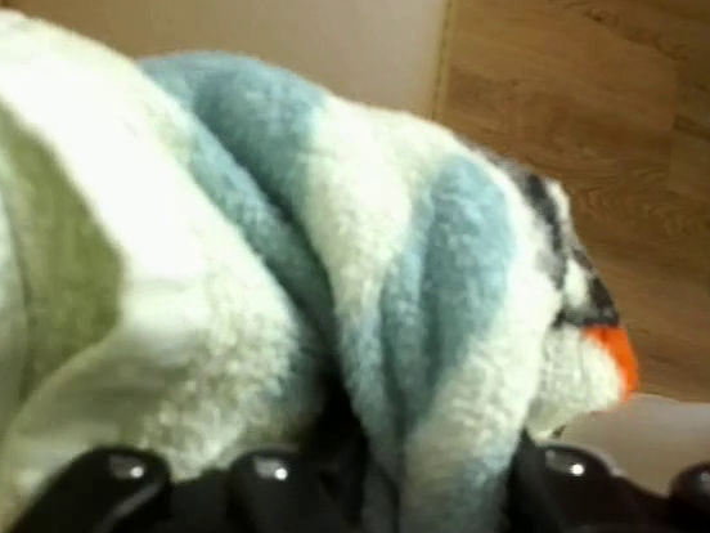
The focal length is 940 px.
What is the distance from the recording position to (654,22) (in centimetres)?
125.6

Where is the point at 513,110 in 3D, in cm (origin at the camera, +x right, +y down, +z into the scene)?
(17.7, -17.6, 112.1)

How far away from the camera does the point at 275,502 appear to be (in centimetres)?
11.3

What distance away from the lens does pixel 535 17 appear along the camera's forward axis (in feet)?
3.80

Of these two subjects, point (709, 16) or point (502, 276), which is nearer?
point (502, 276)

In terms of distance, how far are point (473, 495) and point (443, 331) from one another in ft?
0.08

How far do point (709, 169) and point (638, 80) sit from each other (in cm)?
15.1

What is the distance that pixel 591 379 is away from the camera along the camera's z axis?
0.16 meters

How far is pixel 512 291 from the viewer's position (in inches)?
5.57

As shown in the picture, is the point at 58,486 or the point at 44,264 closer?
the point at 58,486

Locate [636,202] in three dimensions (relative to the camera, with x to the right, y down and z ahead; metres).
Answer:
(0.335, -0.074, 1.199)

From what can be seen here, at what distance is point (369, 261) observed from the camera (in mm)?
142

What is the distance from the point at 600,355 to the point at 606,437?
918mm

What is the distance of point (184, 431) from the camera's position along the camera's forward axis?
0.14 m

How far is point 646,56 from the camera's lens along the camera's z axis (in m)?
1.24

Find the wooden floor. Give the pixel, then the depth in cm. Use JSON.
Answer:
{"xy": [570, 44], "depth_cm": 117.9}

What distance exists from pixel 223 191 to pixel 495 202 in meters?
0.04
